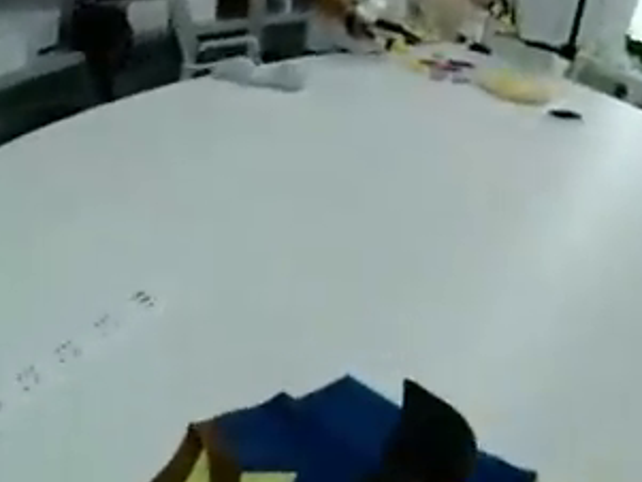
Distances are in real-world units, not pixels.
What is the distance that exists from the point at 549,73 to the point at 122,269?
155.0 cm

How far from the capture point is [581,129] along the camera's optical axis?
90.6 centimetres

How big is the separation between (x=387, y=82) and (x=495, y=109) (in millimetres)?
260

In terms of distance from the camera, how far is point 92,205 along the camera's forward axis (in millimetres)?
503

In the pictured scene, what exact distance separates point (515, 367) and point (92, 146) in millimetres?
666

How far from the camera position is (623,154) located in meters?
0.809

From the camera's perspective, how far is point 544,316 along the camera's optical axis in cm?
37.5

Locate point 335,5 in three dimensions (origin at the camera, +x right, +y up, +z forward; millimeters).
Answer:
(9, 665, 1161)

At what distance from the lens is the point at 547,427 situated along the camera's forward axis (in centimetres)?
27.5

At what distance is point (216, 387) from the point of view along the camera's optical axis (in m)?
0.305

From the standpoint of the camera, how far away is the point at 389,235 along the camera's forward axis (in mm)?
472

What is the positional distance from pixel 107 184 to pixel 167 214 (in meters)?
0.133

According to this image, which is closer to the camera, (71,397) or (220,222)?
(71,397)

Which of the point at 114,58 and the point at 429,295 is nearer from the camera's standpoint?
the point at 429,295

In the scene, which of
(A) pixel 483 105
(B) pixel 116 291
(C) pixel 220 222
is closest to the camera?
(B) pixel 116 291

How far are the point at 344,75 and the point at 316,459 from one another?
0.931m

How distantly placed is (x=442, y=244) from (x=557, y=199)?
24.4cm

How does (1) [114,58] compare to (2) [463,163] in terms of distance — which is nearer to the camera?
(2) [463,163]

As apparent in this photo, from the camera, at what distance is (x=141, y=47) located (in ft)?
5.932

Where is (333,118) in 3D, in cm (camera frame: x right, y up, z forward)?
(1.6, 21.0, 76.1)

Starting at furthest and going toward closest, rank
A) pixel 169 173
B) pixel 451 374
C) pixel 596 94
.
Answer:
pixel 596 94 → pixel 169 173 → pixel 451 374

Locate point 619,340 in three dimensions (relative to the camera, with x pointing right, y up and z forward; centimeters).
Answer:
(27.6, -9.0, 34.8)

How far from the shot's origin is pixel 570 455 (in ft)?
0.832
